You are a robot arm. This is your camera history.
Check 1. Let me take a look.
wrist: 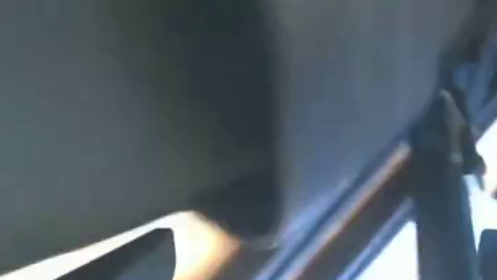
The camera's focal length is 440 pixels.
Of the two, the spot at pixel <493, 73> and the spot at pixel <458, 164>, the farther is the spot at pixel <493, 73>.
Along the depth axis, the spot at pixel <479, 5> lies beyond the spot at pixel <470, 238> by 2.2 inches.
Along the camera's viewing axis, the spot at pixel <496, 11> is 7.9 inches out.
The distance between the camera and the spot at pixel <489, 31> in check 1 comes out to 7.9 inches.
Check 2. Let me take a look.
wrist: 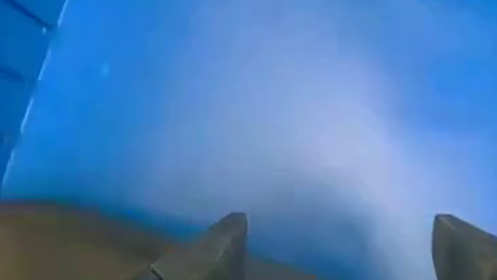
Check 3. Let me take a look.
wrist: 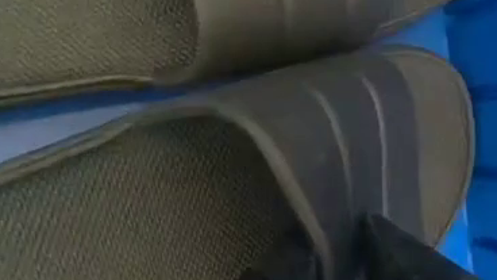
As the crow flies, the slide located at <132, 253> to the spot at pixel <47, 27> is 2.4 inches.
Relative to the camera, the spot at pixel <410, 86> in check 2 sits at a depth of 8.4 inches.
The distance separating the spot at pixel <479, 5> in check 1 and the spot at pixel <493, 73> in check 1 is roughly 1.4 inches.
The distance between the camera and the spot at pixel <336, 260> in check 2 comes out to 8.2 inches.
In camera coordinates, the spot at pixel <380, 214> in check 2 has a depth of 8.2 inches.
